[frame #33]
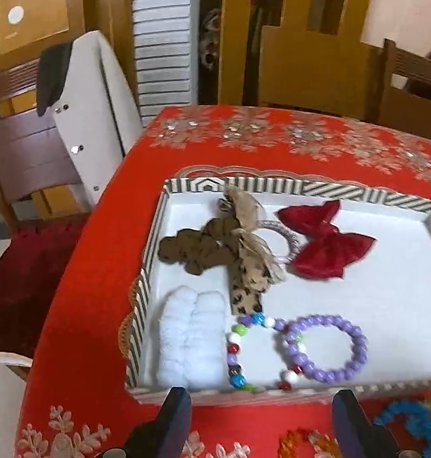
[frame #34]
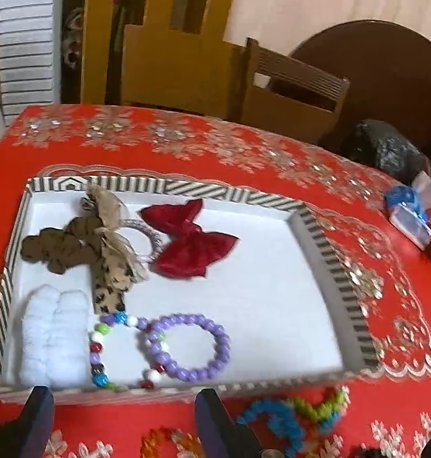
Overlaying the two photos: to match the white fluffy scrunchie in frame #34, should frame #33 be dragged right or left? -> left
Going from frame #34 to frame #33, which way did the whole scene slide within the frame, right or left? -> right
